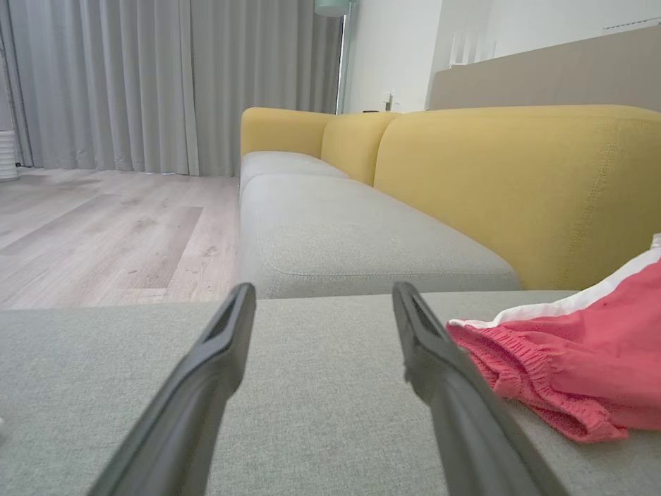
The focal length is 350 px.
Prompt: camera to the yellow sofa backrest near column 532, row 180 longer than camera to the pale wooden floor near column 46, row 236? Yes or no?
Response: No

